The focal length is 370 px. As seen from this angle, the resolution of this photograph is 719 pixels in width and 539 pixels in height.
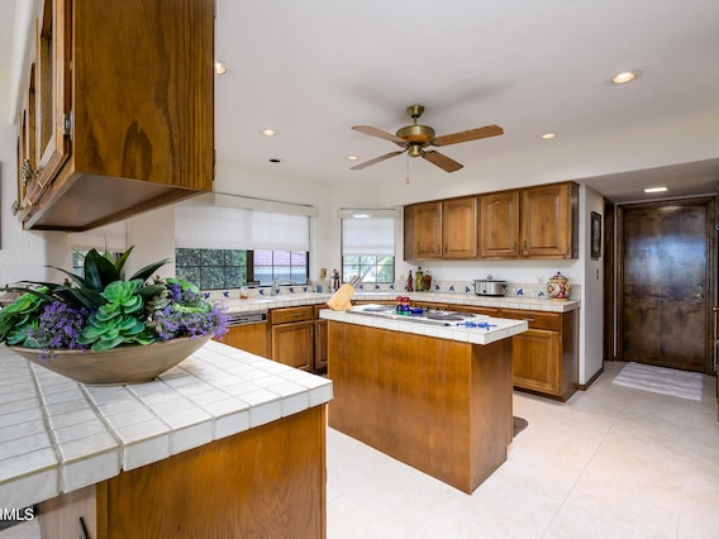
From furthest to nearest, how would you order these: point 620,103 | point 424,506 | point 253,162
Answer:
point 253,162, point 620,103, point 424,506

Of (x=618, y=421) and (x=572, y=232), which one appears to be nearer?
(x=618, y=421)

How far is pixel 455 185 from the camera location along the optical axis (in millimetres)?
4557

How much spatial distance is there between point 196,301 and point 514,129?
3148 millimetres

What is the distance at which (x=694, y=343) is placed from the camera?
15.0 feet

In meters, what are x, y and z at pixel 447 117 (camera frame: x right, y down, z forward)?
(0.69, -1.21, 2.95)

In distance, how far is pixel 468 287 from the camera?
484 centimetres

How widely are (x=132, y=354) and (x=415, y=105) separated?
249cm

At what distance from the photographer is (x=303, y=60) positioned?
2.12 meters

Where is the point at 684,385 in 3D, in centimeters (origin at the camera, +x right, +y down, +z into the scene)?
(347, 124, 406)

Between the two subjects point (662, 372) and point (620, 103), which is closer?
point (620, 103)

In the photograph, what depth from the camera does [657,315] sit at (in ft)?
15.7

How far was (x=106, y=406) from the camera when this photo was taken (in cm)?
86

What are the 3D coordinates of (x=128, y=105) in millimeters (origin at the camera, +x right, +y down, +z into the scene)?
(-505, -358, 784)

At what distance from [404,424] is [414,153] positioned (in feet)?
6.21

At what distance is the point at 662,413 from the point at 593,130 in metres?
2.55

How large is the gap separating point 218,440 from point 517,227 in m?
3.94

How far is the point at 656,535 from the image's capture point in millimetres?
1857

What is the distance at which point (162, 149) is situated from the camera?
84cm

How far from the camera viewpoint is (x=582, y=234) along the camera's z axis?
393 centimetres

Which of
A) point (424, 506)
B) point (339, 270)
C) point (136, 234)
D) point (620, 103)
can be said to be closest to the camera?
point (424, 506)

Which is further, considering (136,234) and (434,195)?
(434,195)

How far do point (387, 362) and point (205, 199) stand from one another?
8.69 feet
